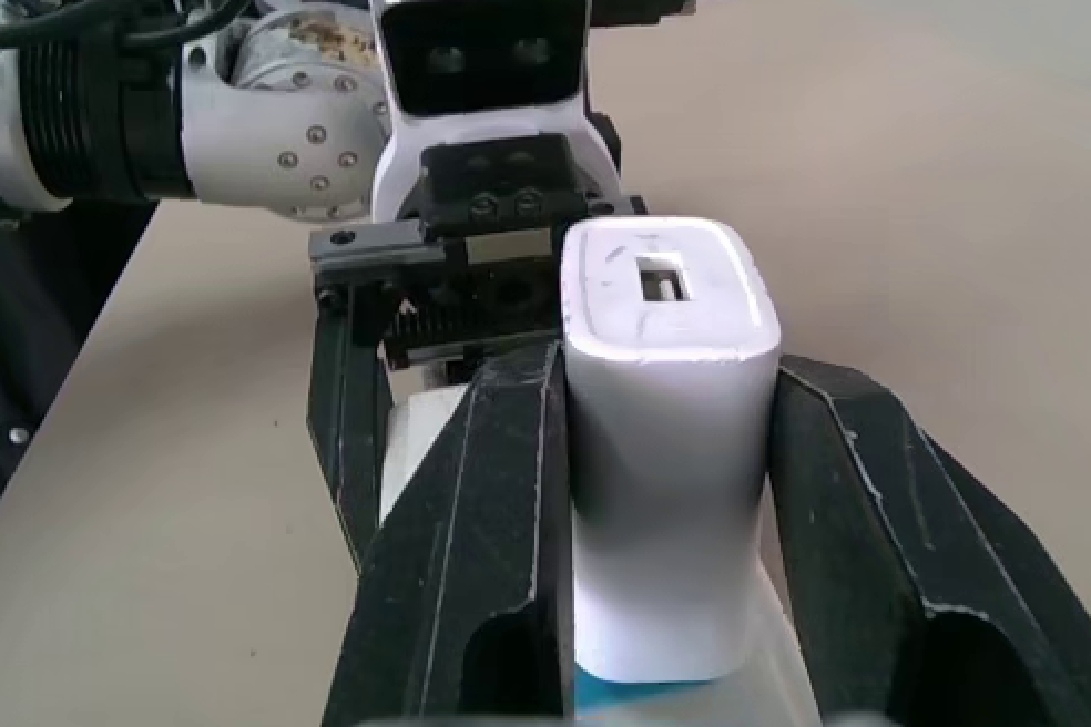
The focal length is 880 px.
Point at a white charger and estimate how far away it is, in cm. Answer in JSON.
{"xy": [673, 329], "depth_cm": 8.8}
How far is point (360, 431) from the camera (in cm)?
15.4
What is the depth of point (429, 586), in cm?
6.0
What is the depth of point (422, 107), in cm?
19.2
